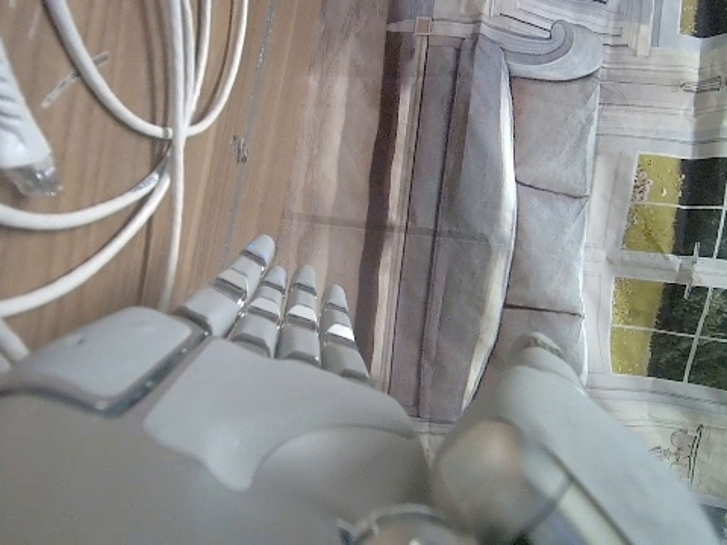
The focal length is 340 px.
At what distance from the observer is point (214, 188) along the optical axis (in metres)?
0.251

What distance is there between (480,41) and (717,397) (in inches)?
26.03

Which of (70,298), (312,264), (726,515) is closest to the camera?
(70,298)

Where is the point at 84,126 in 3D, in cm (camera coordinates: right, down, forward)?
(-10.3, -5.0, 11.5)

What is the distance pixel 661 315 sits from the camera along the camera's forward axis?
0.621 m

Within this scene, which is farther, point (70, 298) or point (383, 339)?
point (383, 339)

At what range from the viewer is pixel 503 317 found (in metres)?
0.576

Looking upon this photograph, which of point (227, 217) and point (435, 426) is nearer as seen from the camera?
point (227, 217)

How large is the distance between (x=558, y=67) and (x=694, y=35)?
8.80 inches

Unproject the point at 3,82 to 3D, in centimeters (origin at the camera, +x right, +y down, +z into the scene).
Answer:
(-8.7, -4.3, 7.4)

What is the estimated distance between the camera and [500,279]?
57.1 cm

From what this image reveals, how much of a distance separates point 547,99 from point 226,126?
1.866 feet

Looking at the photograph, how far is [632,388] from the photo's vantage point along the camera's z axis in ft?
2.049

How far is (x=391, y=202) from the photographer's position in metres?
0.577

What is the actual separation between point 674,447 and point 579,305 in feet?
0.941

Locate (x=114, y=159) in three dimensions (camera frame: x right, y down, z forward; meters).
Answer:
(-0.106, -0.044, 0.133)

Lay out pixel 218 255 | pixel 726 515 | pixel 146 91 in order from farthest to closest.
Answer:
pixel 726 515
pixel 218 255
pixel 146 91

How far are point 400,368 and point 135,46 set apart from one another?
1.714 ft

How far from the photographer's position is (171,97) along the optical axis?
0.501 feet

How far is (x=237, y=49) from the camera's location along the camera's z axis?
22.8 centimetres

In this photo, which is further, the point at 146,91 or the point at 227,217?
the point at 227,217

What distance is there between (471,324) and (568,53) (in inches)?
17.81

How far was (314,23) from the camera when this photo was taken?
55.4 centimetres
